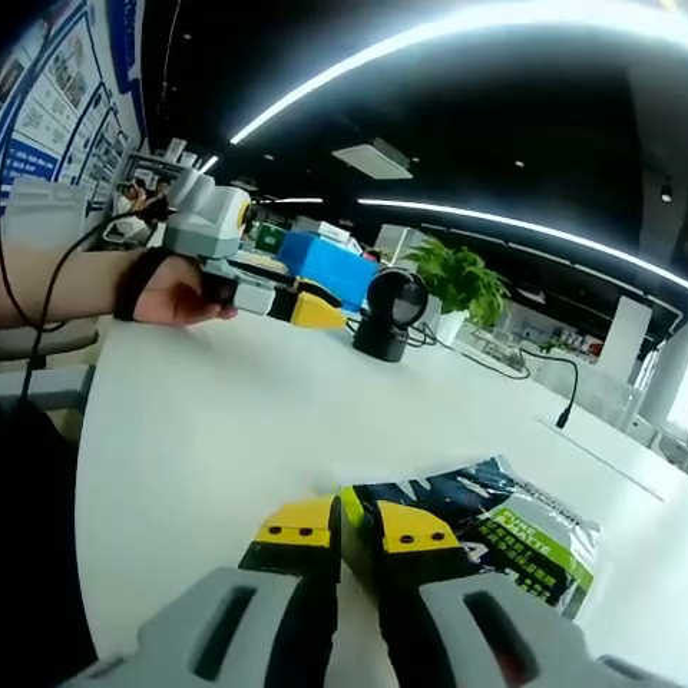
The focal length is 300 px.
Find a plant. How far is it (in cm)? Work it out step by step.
Location: (456, 275)
Edge pixels: (420, 246), (497, 318)
Size in pixels = √((497 - 420)² + (318 - 246)²) = 105 px
True size ≈ 32.1 cm
Depth = focal length × true size / size in pixels = 300 × 32.1 / 105 = 91.7 cm
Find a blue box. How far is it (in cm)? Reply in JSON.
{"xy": [316, 258], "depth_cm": 67.0}
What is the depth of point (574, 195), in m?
2.487
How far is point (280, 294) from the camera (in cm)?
24.2
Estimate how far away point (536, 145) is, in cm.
207.2
